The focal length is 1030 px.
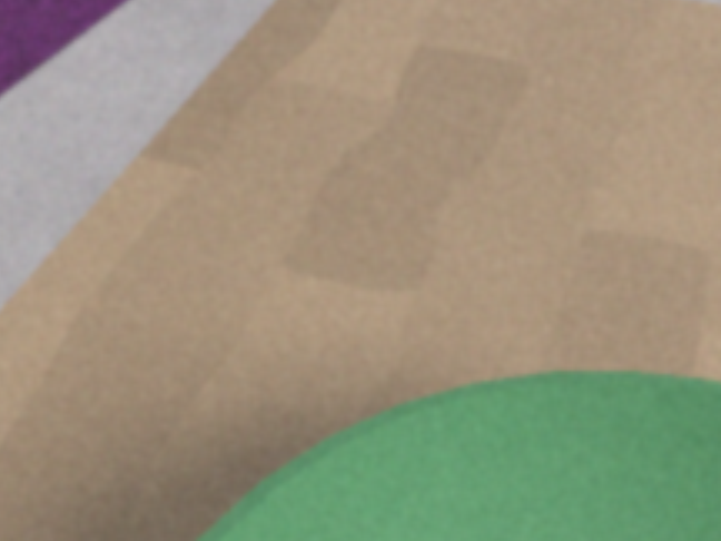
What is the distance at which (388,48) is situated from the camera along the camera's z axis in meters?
0.383

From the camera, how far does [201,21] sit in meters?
0.396

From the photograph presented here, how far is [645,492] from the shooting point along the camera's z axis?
0.652 ft

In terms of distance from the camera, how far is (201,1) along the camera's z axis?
1.340 ft

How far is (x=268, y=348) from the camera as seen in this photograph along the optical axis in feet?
0.858

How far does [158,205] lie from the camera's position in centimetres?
30.7

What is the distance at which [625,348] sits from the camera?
0.265 meters

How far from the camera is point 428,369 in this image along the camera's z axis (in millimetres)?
257

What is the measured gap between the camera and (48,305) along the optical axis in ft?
0.893
